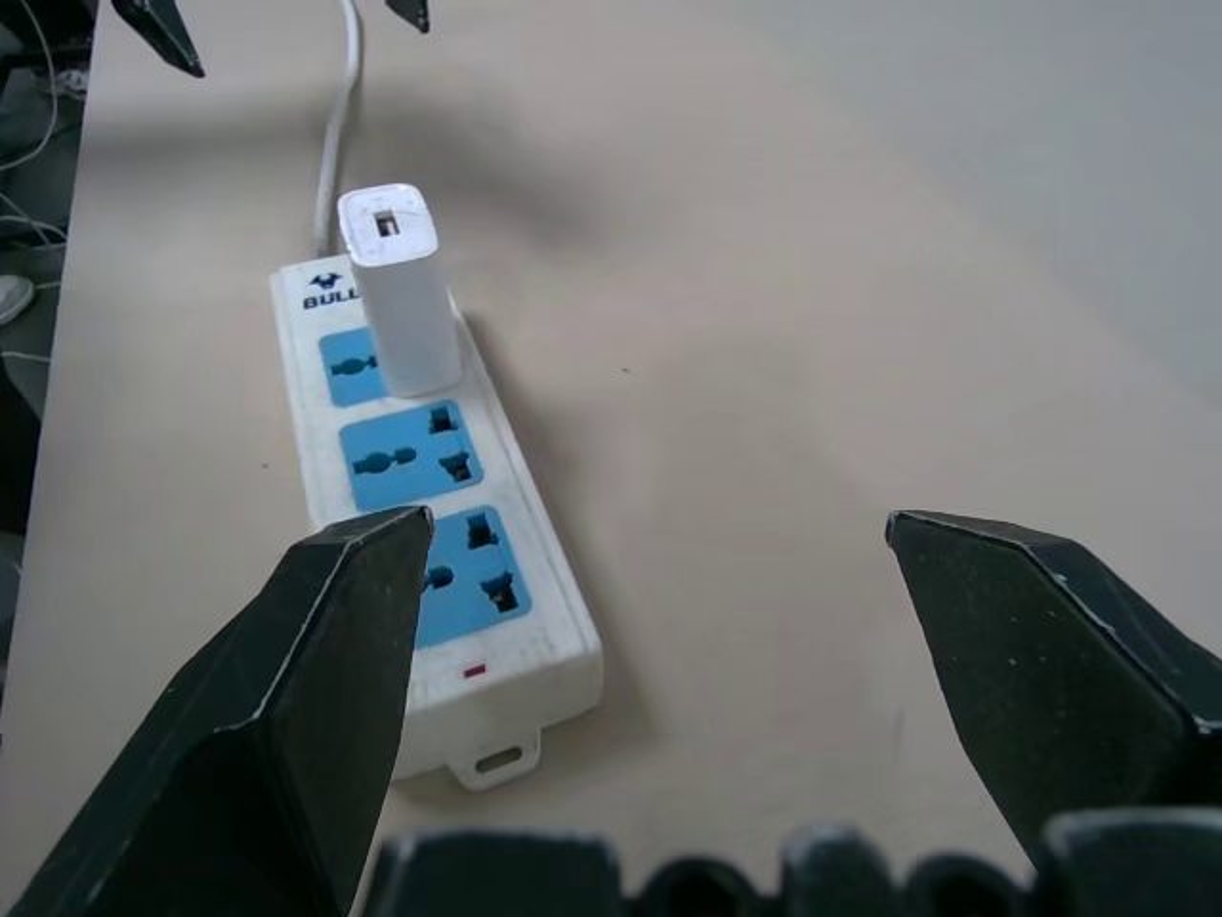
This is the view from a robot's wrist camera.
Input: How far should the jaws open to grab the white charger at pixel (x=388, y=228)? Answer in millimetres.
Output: about 20 millimetres
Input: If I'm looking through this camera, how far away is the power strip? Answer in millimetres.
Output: about 162 millimetres
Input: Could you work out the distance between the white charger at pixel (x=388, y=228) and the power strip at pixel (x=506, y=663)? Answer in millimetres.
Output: about 114 millimetres
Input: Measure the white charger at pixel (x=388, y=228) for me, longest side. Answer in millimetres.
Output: about 56 millimetres
